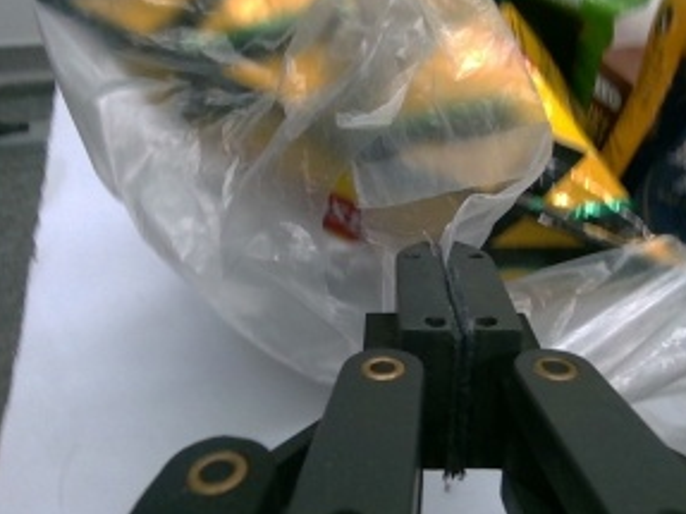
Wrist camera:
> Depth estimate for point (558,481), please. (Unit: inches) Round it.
2in
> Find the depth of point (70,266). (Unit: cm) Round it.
22cm
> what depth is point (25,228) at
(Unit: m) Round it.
1.09m
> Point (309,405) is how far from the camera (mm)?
184mm
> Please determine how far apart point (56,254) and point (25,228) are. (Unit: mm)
1009mm
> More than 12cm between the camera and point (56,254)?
Yes
